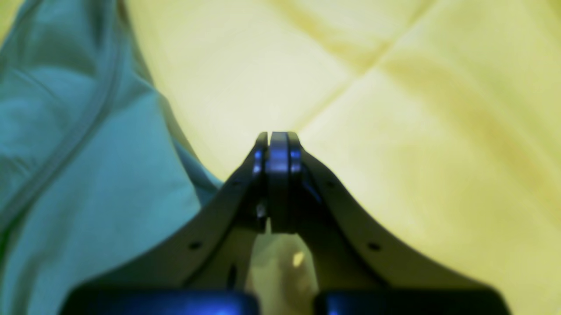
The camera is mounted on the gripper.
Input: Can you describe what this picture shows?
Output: A black gripper reaches in from the bottom edge toward blurry blue-teal fabric on the left and a creased, pale yellow cloth-like surface.
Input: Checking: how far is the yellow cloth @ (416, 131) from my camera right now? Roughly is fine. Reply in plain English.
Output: I'd estimate 0.17 meters.
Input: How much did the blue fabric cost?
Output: The photo can't tell me that.
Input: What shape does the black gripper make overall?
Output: It tapers upward to a narrow tip, roughly like a triangle.
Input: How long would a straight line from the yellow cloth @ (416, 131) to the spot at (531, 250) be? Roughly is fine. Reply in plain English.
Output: They're about 0.11 meters apart.
